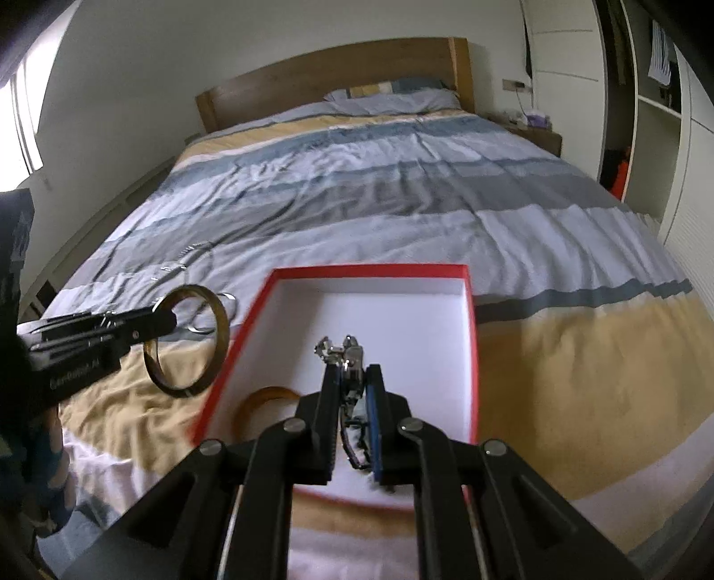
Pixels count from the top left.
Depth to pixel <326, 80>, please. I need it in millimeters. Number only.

1289

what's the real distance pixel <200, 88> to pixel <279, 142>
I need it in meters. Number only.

1.156

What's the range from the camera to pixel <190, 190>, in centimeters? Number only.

83.4

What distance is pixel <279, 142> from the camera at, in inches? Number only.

40.9

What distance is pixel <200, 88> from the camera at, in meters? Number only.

1.288

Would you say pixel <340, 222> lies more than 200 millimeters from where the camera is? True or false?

True.

